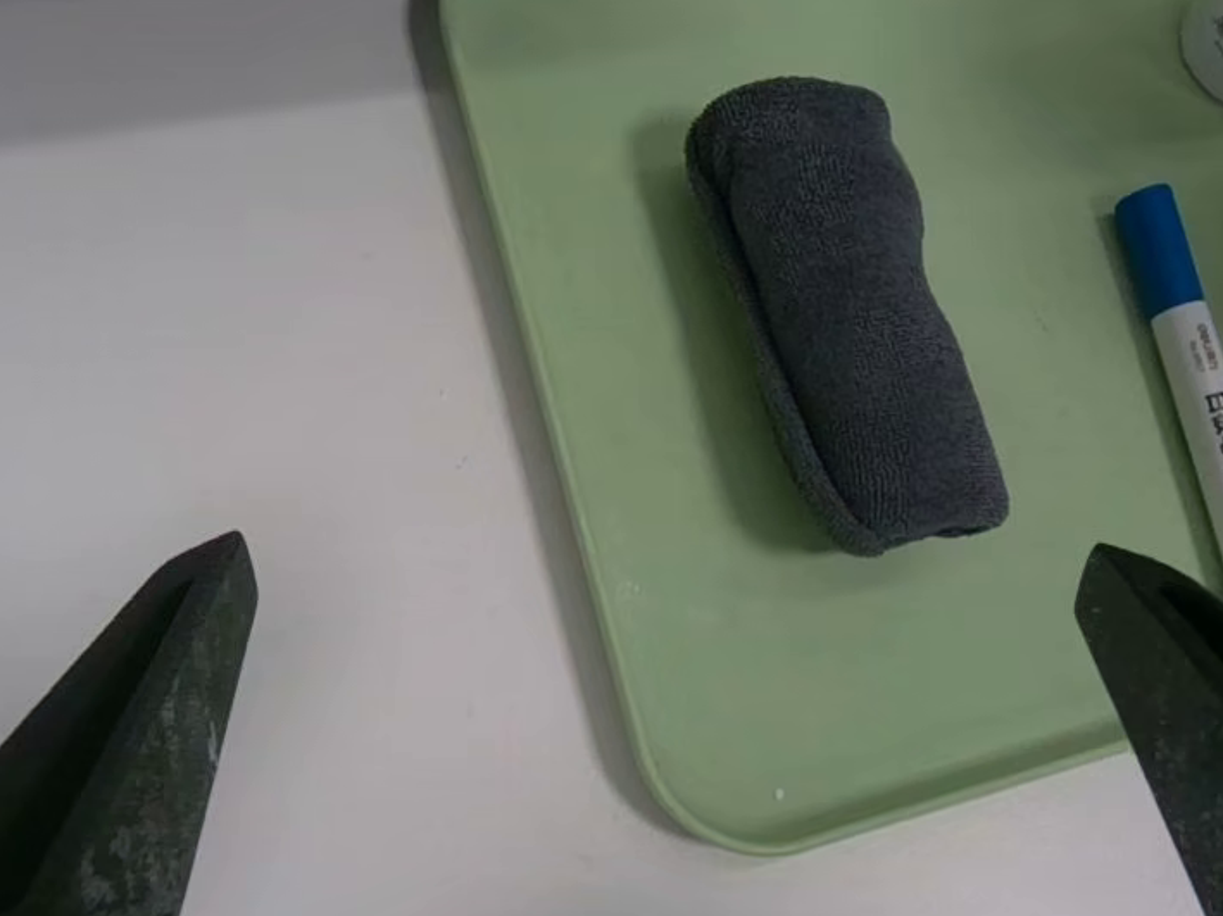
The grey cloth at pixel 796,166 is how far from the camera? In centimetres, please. About 27.8 cm
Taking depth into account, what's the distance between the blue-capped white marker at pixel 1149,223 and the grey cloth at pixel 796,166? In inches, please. About 5.0 in
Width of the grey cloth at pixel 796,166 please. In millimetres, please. About 45 mm
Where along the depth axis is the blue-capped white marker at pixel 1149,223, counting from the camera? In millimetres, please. About 329 mm
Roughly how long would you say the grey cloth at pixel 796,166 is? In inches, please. About 4.9 in
